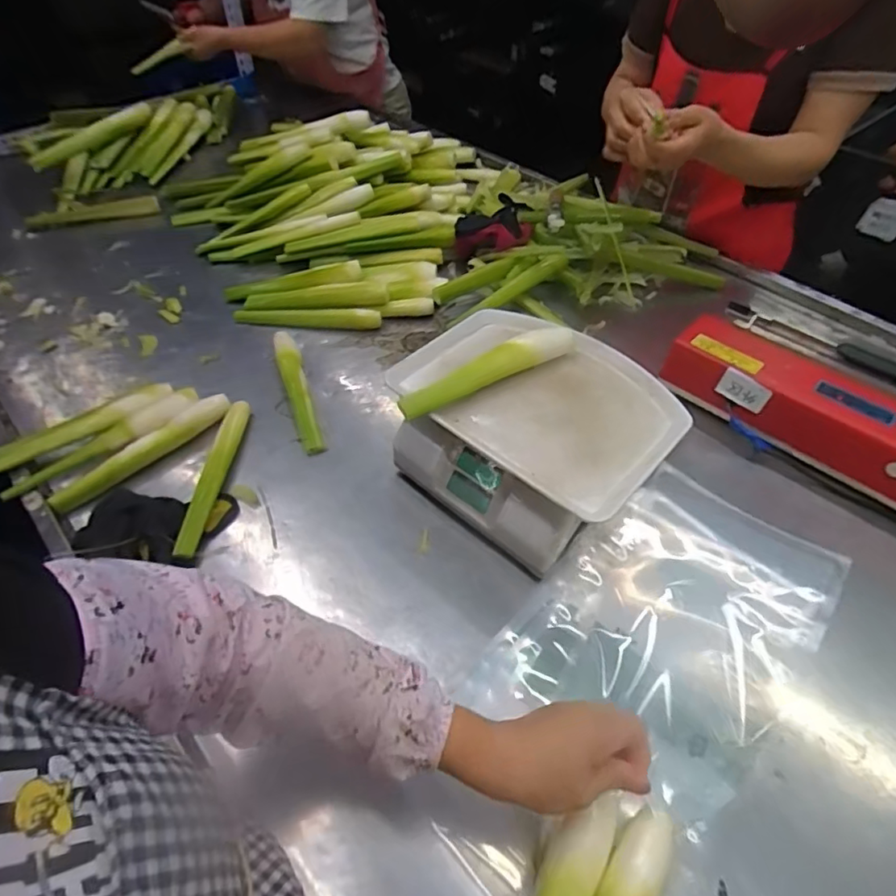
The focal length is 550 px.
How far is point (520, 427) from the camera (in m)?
0.596
